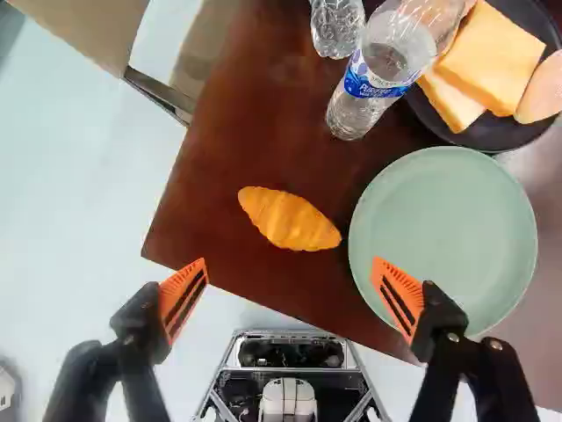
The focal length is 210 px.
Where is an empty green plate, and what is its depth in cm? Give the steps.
Pixel: (448, 233)
Endpoints: (377, 315), (508, 174)
Apparent span = √((508 − 377)² + (315 − 174)²) = 192 px
True span ≈ 25.8 cm
Depth = focal length × true span / apparent span = 210 × 25.8 / 192 = 28.2 cm
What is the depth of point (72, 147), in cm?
105.0
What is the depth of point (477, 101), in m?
0.270
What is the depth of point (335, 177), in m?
0.298
